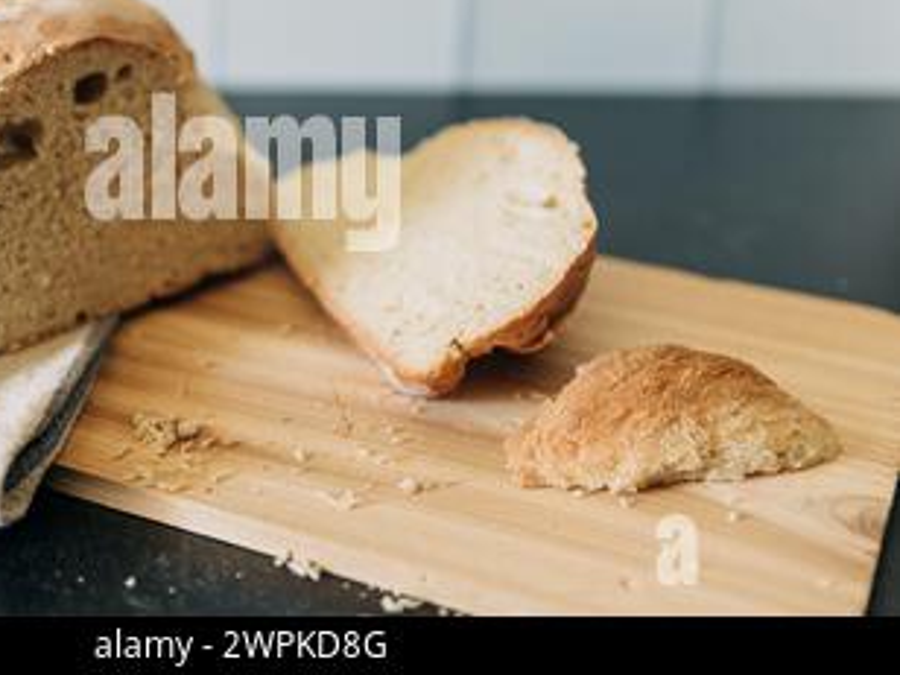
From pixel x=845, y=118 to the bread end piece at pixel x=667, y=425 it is 48.0cm.
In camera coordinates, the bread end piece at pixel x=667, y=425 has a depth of 83.8cm.
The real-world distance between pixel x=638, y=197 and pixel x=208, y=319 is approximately 26.3cm.
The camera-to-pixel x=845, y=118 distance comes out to 127.1cm.
